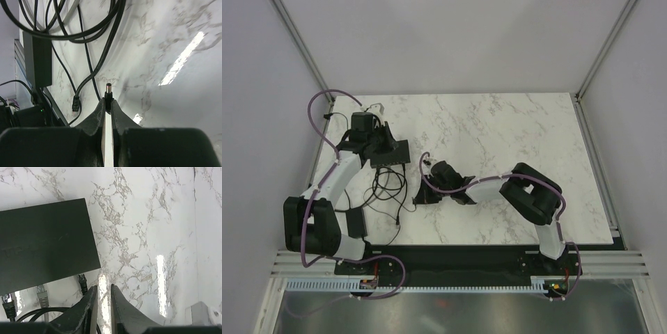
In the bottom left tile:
Input: State the lateral offset of the switch @ x=29, y=247 with respect to the gripper tips.
Output: 3.7 inches to the left
Input: Let me know the depth of the switch @ x=29, y=247.
Output: about 9.2 inches
